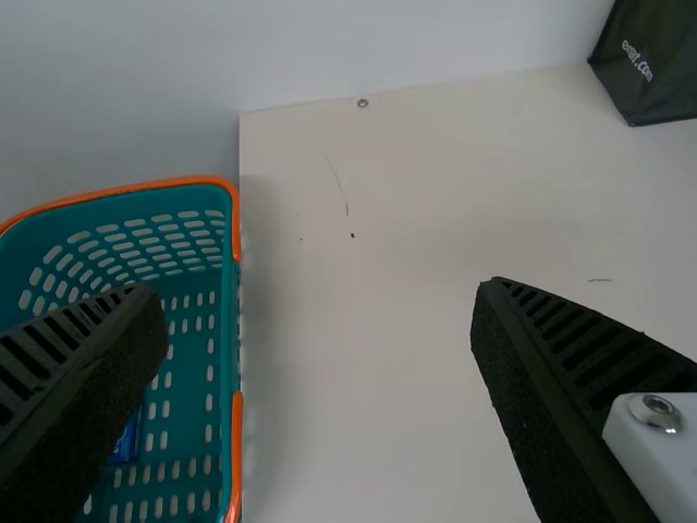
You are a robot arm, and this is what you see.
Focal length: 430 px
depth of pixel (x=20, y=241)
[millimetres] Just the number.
453

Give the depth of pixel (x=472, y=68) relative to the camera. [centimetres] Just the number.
56.2

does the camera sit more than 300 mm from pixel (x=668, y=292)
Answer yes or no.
yes

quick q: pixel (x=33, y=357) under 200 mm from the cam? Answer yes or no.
yes

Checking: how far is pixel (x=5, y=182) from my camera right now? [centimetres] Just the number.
60.1

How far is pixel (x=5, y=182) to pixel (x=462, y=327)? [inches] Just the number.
25.7

